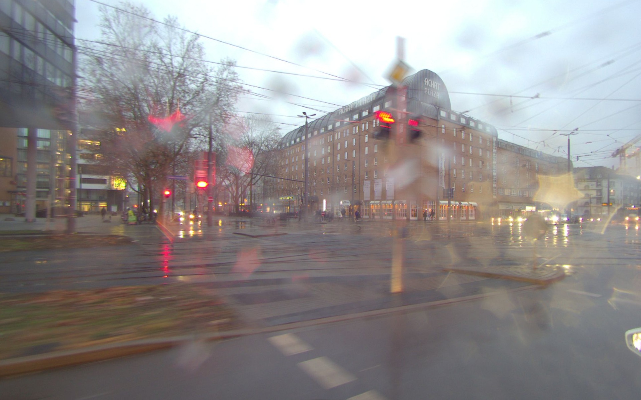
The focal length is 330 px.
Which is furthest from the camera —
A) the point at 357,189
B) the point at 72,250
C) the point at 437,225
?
the point at 357,189

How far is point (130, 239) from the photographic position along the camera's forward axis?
49.2 ft

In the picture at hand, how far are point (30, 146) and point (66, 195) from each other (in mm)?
26020

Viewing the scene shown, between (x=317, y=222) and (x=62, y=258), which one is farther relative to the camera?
(x=317, y=222)

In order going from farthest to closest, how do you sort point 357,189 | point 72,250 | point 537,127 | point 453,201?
point 357,189 > point 453,201 > point 537,127 > point 72,250

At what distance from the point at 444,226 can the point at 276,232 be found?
1875 inches

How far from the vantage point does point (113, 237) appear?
14.9m

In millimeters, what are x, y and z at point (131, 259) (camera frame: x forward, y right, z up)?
(9779, -5699, -1637)

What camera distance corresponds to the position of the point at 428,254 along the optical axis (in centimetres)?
1182

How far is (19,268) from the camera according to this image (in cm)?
844

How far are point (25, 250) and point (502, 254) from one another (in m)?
16.9

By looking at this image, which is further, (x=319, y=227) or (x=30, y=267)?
(x=319, y=227)

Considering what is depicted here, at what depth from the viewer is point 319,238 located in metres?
40.8

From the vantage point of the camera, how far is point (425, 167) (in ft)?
207

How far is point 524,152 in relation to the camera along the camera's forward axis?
24194 mm

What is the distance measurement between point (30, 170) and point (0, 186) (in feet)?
99.8

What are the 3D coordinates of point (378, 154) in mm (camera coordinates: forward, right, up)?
(6200, 1038, 867)

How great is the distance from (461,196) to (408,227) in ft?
233

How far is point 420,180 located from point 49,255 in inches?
2313

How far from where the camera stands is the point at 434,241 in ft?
52.5

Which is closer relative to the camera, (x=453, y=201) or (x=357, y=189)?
(x=453, y=201)

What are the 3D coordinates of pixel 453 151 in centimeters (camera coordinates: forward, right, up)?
(6948, 2758, 1043)

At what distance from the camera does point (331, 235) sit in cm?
4080
